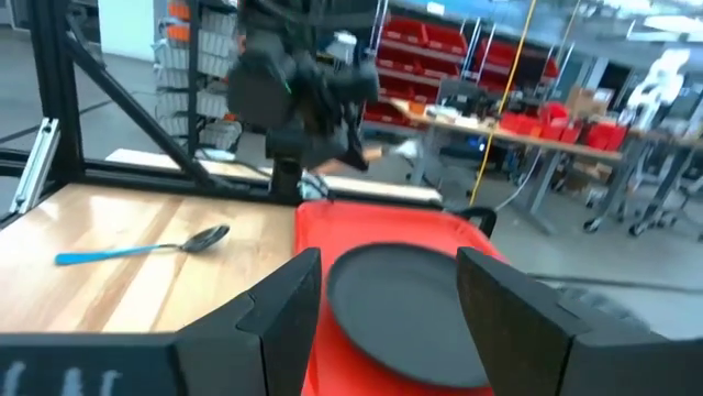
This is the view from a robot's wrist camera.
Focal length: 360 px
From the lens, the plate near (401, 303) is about 1.5 feet away.
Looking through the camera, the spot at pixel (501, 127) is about 8.1 feet away.
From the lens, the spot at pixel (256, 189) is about 2.1 feet away.
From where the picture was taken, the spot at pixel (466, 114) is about 8.3 feet away.
